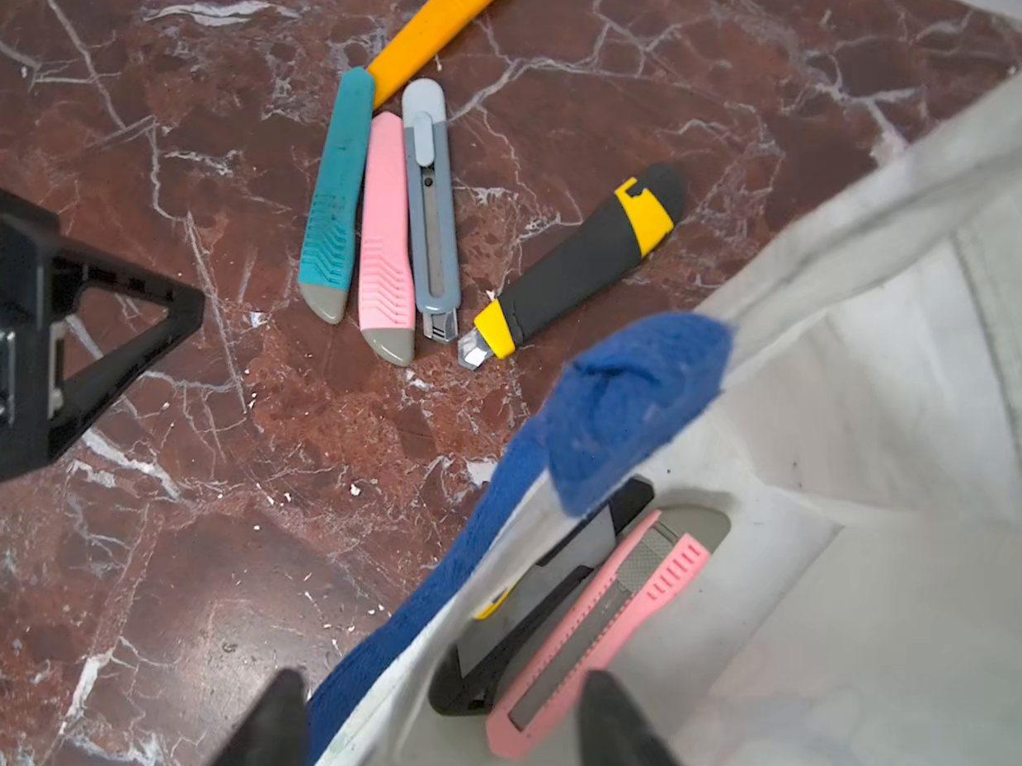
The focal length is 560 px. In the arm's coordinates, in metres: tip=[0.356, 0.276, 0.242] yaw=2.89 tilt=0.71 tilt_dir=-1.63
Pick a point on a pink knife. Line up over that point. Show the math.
Pink knife: pixel (387, 299)
Where the gripper would land: (503, 573)
Error right in the picture ≈ -0.067 m
Error up in the picture ≈ 0.147 m
Picture right, in the arm's axes = (cos(yaw), sin(yaw)) = (cos(2.89), sin(2.89)) = (-0.969, 0.249)
Picture up, in the arm's axes = (-sin(yaw), cos(yaw)) = (-0.249, -0.969)
Move = error right · picture right + error up · picture up = -0.067 · (-0.969, 0.249) + 0.147 · (-0.249, -0.969) = (0.028, -0.159) m
Goal = tip + move = (0.356, 0.276) + (0.028, -0.159) = (0.384, 0.117) m
Distance to move = √(0.028² + (-0.159)²) = 0.161 m
Already lined up (within 0.02 m)? 0.161 ≥ 0.02, so no
